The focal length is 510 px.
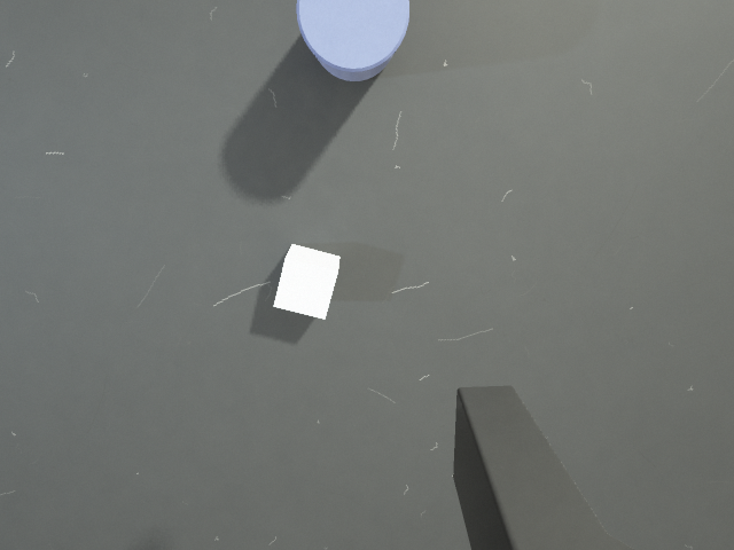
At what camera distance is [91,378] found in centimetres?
28.3

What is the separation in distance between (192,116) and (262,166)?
0.129 feet

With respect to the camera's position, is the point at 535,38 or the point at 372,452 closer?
the point at 535,38

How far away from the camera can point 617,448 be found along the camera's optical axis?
304 mm

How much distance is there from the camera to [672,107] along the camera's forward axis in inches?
9.62

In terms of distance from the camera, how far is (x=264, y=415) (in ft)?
0.960

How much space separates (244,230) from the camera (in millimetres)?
259

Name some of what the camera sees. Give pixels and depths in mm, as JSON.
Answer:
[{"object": "block", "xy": [307, 281], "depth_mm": 241}, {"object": "cylinder", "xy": [353, 33], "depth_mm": 175}]

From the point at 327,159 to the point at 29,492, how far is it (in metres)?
0.268

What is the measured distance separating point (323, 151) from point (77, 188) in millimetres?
123

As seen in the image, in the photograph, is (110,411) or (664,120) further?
(110,411)

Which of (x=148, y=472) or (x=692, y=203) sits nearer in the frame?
(x=692, y=203)

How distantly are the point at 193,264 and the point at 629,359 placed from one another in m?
0.244

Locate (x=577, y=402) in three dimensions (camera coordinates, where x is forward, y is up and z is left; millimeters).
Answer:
(294, -74, -122)

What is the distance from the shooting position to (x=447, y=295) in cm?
27.2

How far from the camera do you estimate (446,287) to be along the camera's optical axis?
270 mm

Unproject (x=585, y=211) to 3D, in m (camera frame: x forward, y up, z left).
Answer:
(0.259, 0.032, -0.111)

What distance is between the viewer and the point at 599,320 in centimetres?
27.8
